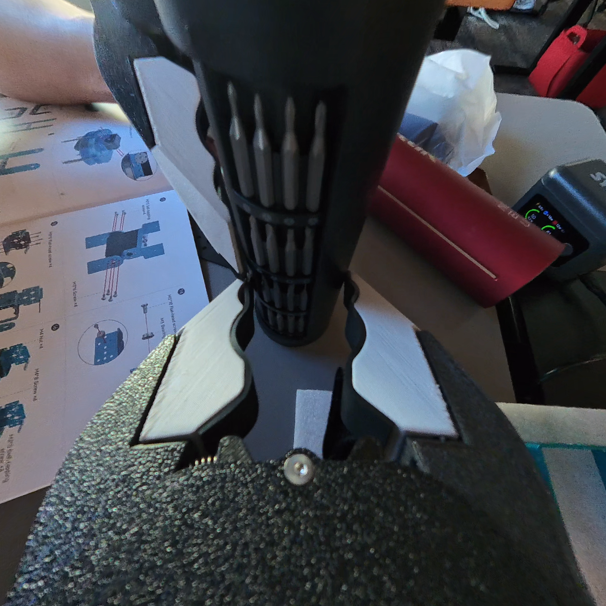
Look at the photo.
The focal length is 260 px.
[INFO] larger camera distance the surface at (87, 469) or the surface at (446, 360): The surface at (446, 360)
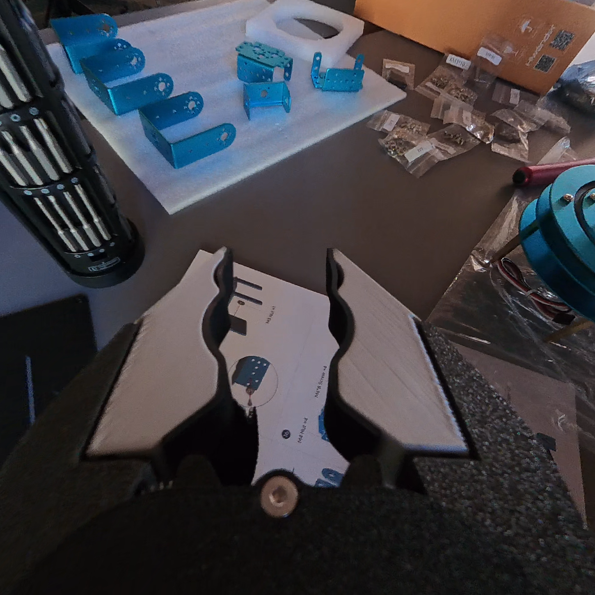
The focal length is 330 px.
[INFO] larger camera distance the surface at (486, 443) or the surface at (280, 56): The surface at (280, 56)
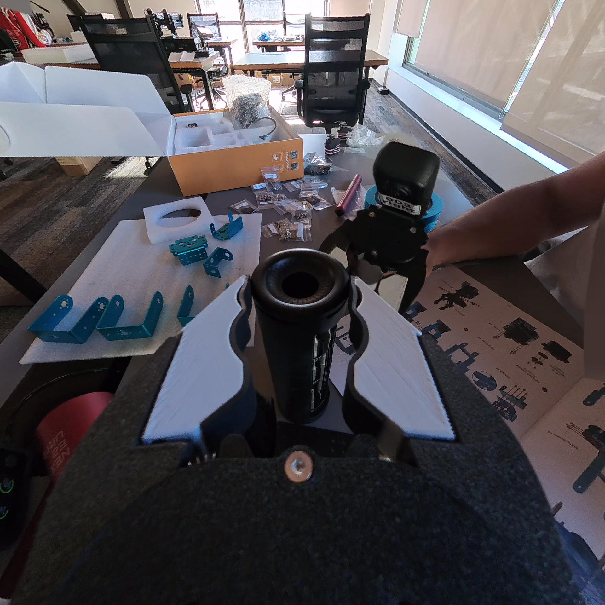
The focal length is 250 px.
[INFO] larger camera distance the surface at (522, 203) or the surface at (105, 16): The surface at (105, 16)
